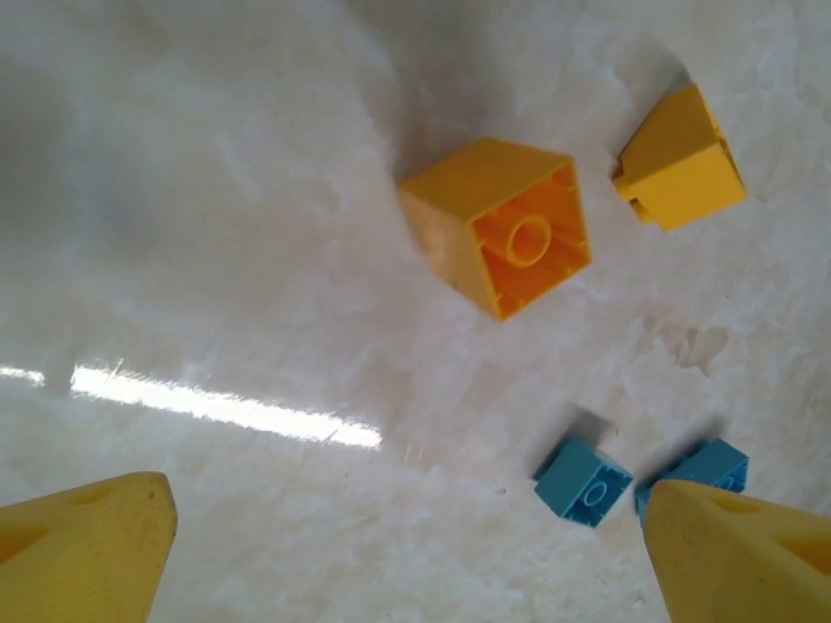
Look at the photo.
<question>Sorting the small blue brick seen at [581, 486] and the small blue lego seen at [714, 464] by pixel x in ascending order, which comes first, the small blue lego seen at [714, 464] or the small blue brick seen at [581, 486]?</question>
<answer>the small blue brick</answer>
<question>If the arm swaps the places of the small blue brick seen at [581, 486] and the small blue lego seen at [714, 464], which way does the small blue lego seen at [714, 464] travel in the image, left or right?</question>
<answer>left</answer>
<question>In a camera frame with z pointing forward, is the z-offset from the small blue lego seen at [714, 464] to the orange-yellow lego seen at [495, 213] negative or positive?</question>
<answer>negative</answer>
